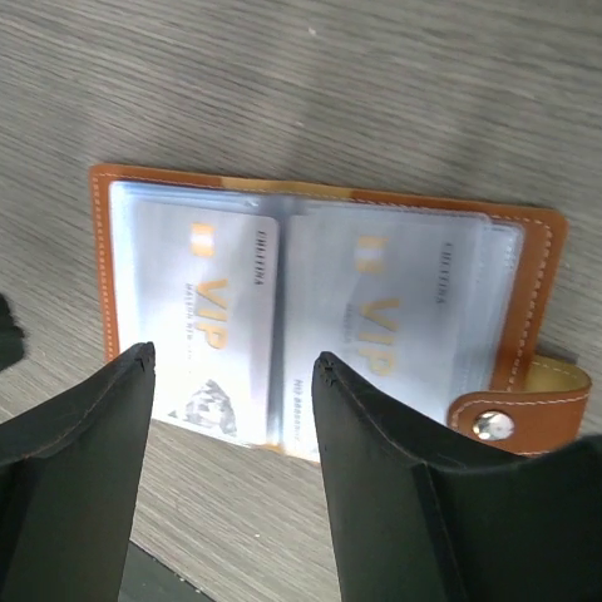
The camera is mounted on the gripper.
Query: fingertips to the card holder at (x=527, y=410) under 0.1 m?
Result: Yes.
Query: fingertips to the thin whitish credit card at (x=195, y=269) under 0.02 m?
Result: No.
